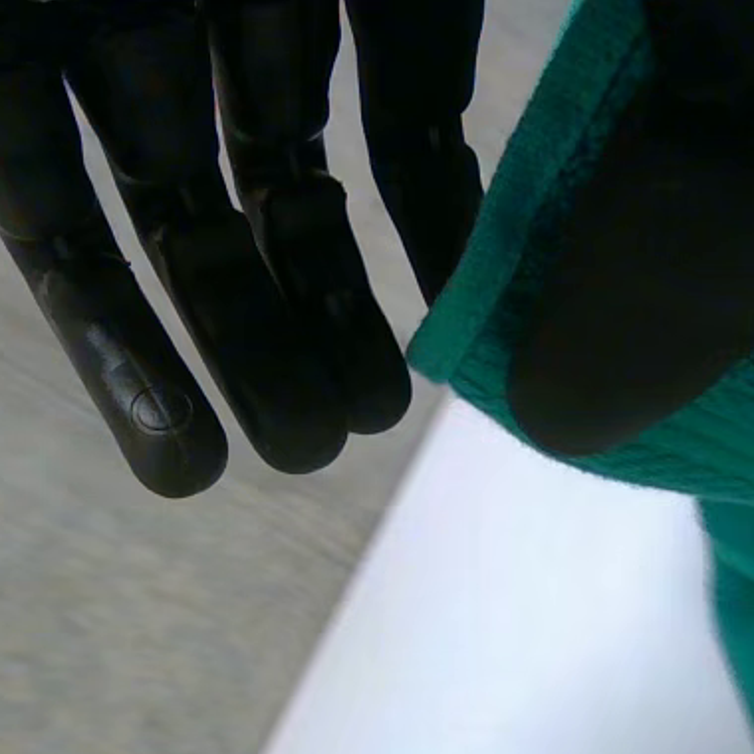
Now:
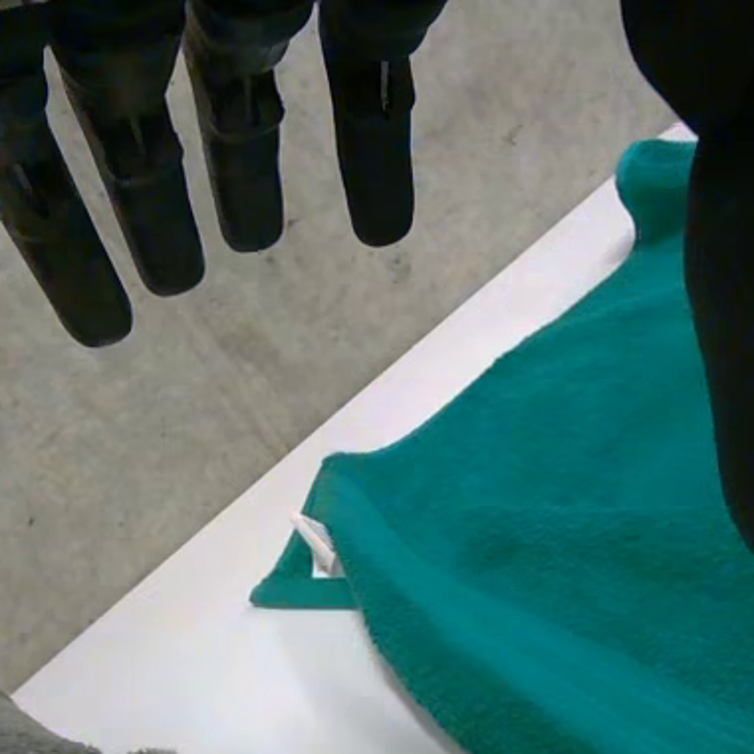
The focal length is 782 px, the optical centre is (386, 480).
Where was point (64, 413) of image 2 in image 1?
[144, 613]
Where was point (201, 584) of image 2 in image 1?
[329, 732]
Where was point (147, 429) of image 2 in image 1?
[224, 595]
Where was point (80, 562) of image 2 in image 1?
[210, 744]
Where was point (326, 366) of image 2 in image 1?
[366, 466]
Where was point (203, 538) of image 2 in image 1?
[314, 678]
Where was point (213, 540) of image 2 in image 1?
[324, 679]
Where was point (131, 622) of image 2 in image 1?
out of view
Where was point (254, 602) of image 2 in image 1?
hidden
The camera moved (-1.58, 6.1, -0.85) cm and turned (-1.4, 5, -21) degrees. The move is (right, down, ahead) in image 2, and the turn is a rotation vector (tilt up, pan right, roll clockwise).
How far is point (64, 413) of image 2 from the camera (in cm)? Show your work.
Same point in image 1: (144, 613)
Lens distortion: small
Without the rotation = (144, 613) rotated by (1.4, -5, 21) degrees = (40, 487)
Disparity in y = 487 - 413 = 74 px
Pixels from centre = 487 - 480 = 7 px
Depth = (focal length * move down - pixels from centre * move ahead) / disparity = (782 * 6.1 - 7 * (-0.85)) / 74 = (4770.2 - (-5.95)) / 74 = 4776.15 / 74 = 64.5 cm
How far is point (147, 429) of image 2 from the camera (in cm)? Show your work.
Same point in image 1: (224, 595)
Lens distortion: small
Without the rotation = (224, 595) rotated by (1.4, -5, 21) degrees = (125, 499)
Disparity in y = 499 - 429 = 70 px
Pixels from centre = 499 - 480 = 19 px
Depth = (focal length * move down - pixels from centre * move ahead) / disparity = (782 * 6.1 - 19 * (-0.85)) / 70 = (4770.2 - (-16.15)) / 70 = 4786.35 / 70 = 68.4 cm
